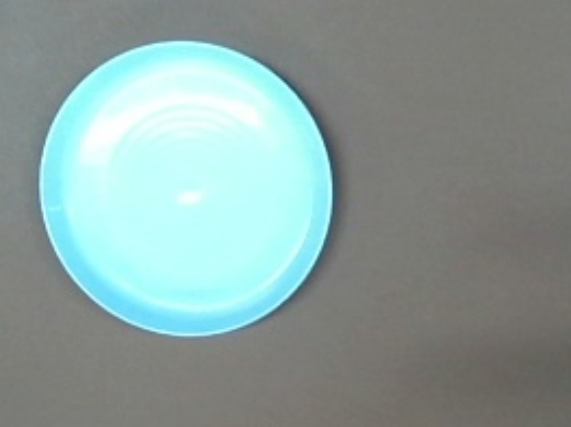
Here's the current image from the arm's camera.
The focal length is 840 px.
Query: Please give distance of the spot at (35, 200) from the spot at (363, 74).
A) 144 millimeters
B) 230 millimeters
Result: B
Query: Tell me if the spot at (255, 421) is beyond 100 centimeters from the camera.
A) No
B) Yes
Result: A
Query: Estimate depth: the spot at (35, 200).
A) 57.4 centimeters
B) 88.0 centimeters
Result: A
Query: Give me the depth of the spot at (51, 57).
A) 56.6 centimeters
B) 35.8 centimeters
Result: A
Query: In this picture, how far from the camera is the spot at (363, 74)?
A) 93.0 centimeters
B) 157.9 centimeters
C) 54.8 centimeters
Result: C
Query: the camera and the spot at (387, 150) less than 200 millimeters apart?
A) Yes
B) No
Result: B
